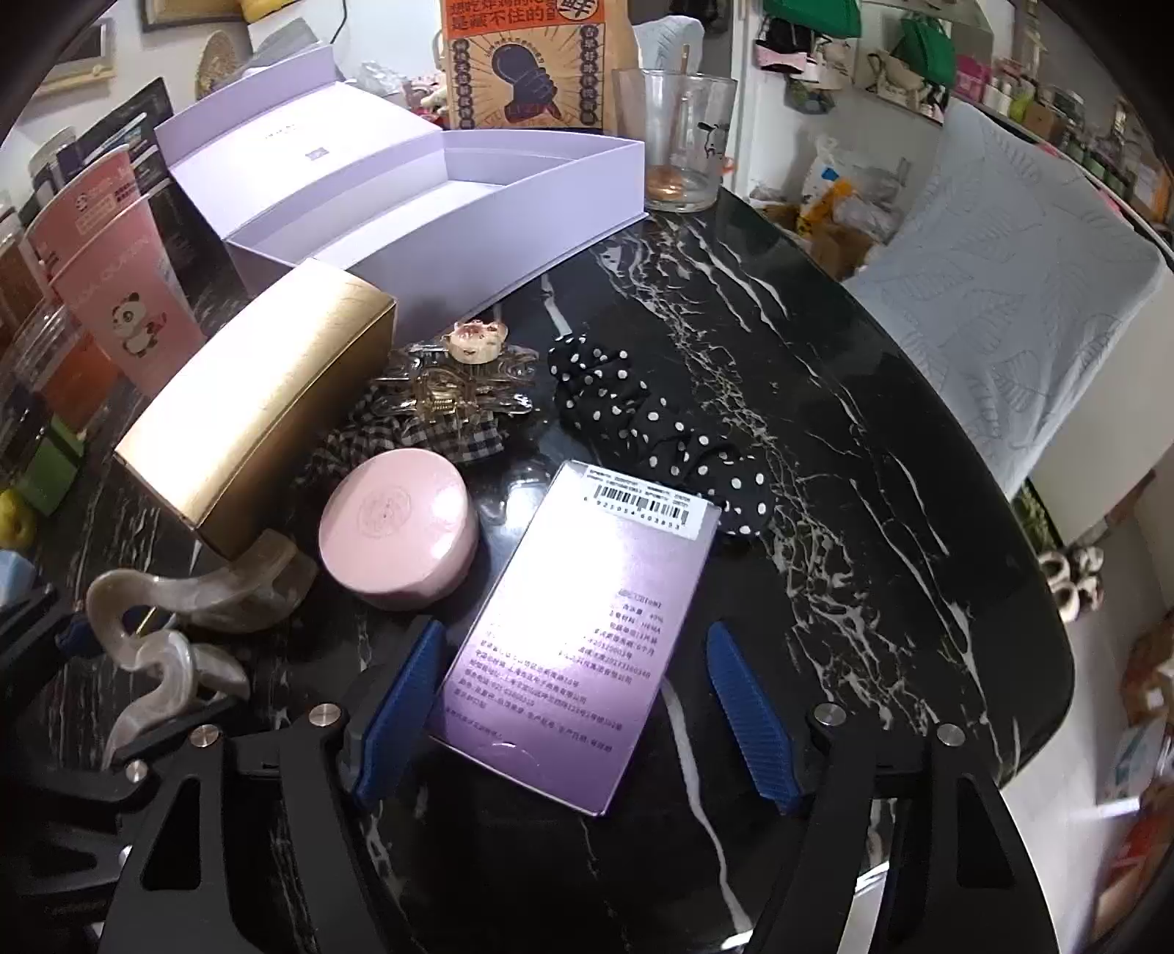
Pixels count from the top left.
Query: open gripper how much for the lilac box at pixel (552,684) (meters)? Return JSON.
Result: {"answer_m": 0.049}
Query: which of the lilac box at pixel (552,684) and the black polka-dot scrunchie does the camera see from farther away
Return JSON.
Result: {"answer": "black polka-dot scrunchie"}
